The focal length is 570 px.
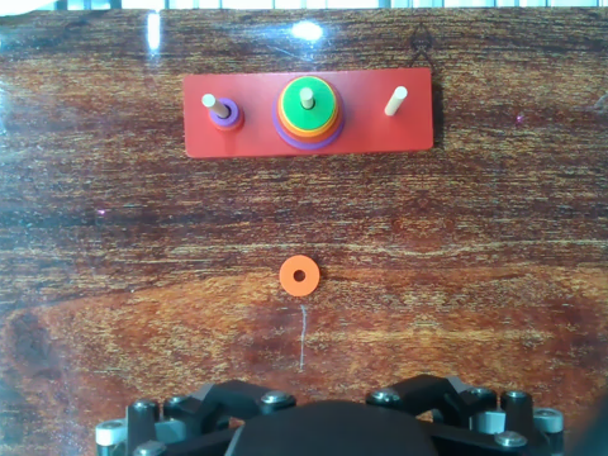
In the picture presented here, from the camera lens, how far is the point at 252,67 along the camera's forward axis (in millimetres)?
416

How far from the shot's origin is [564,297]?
406mm

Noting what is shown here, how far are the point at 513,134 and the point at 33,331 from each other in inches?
14.70

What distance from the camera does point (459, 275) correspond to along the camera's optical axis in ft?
1.34

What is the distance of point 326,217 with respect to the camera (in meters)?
0.41

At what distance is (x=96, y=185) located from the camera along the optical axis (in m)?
0.42

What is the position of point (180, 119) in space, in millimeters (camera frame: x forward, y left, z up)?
(419, 89, 78)

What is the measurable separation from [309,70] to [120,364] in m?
0.25

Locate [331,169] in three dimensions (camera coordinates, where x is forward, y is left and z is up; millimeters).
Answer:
(414, -20, 43)

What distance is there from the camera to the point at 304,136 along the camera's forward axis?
38.1cm

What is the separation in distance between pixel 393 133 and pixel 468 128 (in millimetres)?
57

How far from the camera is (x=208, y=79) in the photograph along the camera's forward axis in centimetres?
40.9

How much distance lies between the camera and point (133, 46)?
42.0 centimetres

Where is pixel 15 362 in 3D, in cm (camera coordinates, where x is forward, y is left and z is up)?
(42.6, 20.5, -9.6)

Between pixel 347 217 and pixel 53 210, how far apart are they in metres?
0.21

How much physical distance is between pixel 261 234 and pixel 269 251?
1.3 cm

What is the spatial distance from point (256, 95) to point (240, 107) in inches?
0.57

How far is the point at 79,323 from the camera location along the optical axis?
423 millimetres
